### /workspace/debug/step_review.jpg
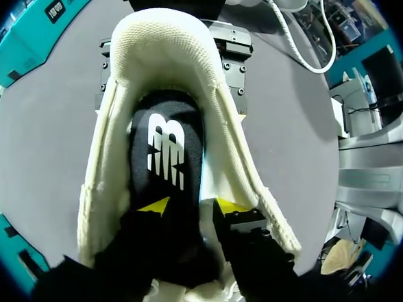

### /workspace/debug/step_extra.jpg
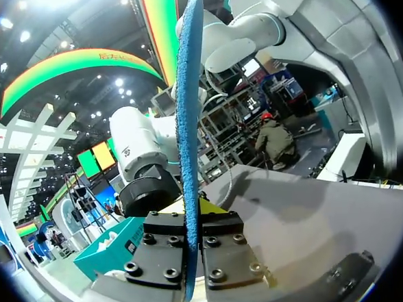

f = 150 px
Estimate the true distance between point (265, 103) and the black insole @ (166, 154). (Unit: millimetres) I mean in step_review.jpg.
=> 144
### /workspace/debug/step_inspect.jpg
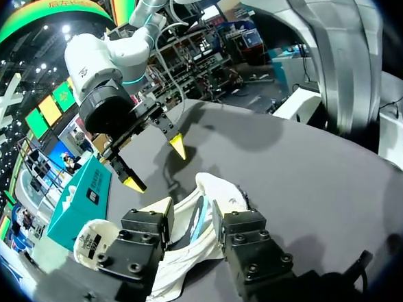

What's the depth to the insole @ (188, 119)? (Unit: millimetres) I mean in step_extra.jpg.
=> 62
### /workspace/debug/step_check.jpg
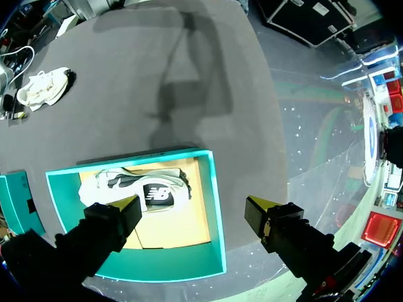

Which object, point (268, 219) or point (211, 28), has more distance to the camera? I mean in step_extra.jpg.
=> point (268, 219)
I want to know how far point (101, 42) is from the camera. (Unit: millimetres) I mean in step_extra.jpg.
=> 2725
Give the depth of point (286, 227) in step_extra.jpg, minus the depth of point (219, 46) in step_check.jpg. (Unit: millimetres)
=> -128
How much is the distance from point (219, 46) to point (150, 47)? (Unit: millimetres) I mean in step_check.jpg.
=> 211
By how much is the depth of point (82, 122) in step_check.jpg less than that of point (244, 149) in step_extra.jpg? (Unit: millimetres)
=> 2174
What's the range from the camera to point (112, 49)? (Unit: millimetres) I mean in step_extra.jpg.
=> 3284
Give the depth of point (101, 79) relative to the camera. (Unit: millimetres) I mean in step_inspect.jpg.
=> 181
